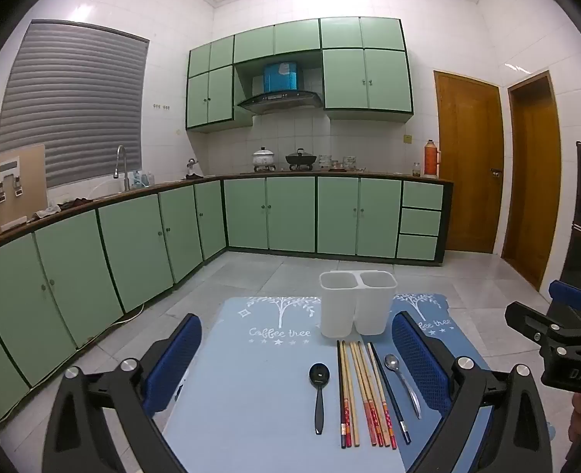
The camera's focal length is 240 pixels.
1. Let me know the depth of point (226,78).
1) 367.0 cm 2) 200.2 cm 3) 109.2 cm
2)
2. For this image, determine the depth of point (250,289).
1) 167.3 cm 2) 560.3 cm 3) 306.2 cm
1)
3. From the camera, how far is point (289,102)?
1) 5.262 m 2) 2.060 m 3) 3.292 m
2)
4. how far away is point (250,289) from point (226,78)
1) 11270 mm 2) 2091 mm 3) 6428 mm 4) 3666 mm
2)
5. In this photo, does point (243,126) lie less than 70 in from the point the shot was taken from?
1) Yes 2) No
2)
